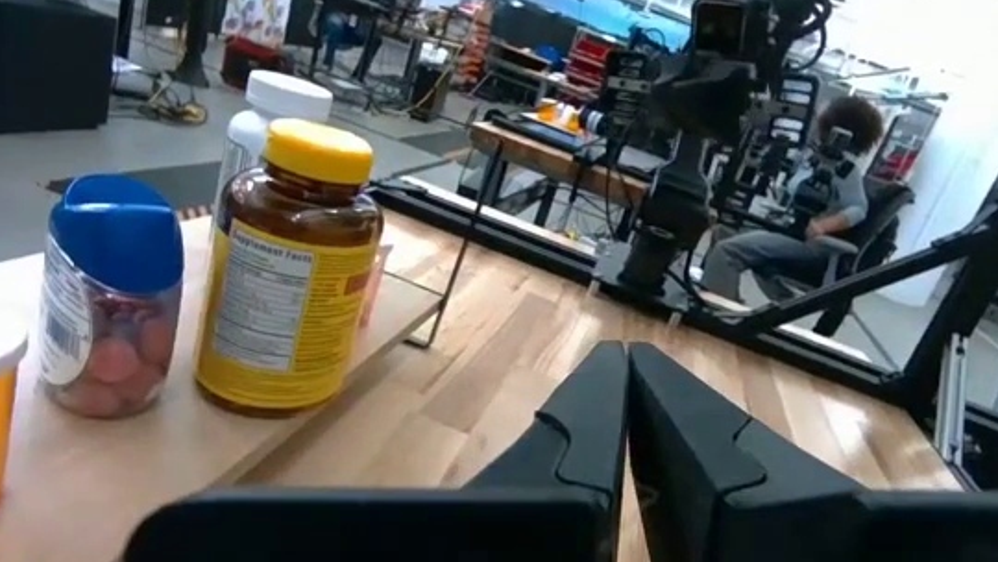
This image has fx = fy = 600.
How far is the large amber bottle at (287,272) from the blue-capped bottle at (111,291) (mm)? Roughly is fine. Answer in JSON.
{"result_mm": 65}
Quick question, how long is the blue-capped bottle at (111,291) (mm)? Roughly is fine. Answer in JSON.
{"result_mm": 104}
